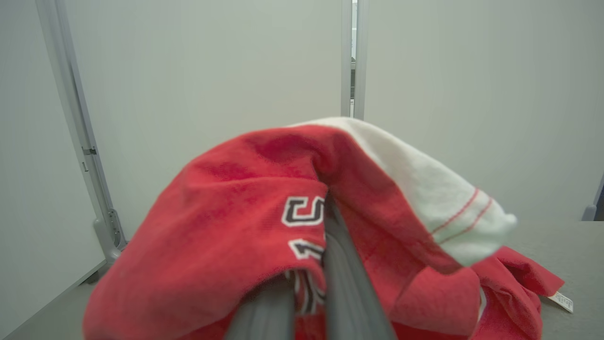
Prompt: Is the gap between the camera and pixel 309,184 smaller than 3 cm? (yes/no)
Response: no

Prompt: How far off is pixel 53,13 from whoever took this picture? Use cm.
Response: 68 cm

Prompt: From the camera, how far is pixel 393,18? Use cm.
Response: 73 cm

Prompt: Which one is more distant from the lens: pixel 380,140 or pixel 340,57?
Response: pixel 340,57

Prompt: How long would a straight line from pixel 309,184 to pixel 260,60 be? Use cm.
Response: 79 cm

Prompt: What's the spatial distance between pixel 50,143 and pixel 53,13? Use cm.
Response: 42 cm

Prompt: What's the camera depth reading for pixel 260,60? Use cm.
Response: 77 cm

